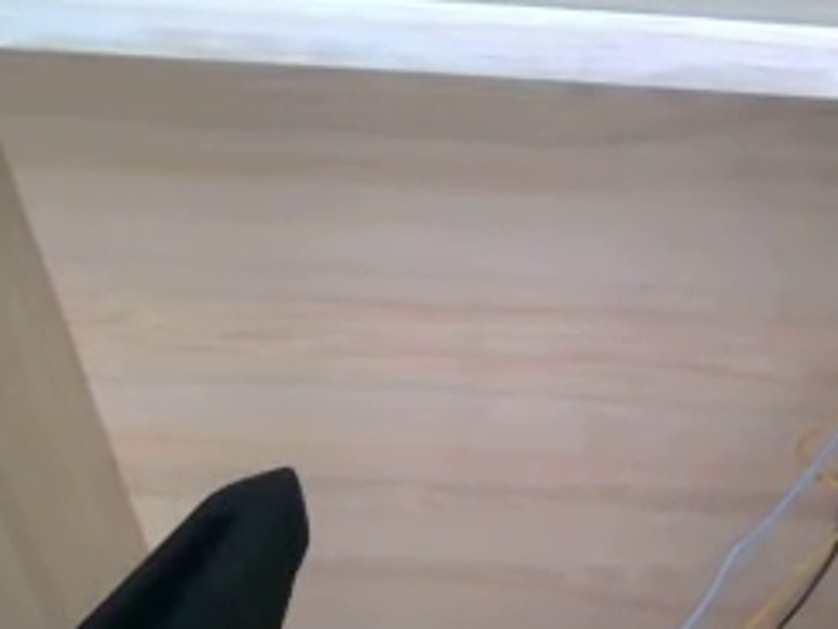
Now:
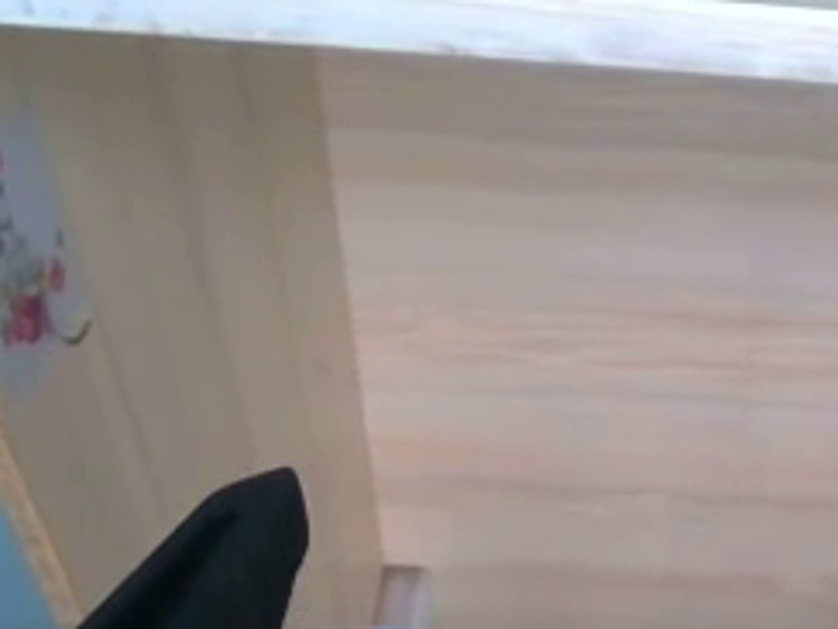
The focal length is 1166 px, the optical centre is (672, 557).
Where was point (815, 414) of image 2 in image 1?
[549, 402]
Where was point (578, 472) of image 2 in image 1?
[323, 461]
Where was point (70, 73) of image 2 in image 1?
out of view
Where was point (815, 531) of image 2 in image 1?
[576, 521]
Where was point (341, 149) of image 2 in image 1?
[10, 135]
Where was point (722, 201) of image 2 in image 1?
[405, 185]
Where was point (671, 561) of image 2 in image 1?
[438, 552]
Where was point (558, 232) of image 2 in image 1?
[246, 217]
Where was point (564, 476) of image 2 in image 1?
[310, 465]
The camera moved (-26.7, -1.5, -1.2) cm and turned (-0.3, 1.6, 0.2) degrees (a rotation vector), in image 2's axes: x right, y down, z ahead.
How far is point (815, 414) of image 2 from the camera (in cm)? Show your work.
Match in image 1: (549, 402)
Lens distortion: small
Without the rotation = (549, 402) rotated by (0.3, -1.6, -0.2) degrees = (515, 396)
Shift in x = 515 - 815 = -300 px
Pixels from centre = 515 - 672 = -157 px
Depth = (focal length * move right - pixels from centre * move ahead) / shift = (1166 * (-26.7) - (-157) * (-1.2)) / (-300) = (-31132.2 - 188.4) / (-300) = -31320.6 / (-300) = 104.4 cm
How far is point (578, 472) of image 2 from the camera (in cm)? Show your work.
Match in image 1: (323, 461)
Lens distortion: small
Without the rotation = (323, 461) rotated by (0.3, -1.6, -0.2) degrees = (287, 455)
Shift in x = 287 - 578 = -291 px
Pixels from centre = 287 - 672 = -385 px
Depth = (focal length * move right - pixels from centre * move ahead) / shift = (1166 * (-26.7) - (-385) * (-1.2)) / (-291) = (-31132.2 - 462) / (-291) = -31594.2 / (-291) = 108.6 cm
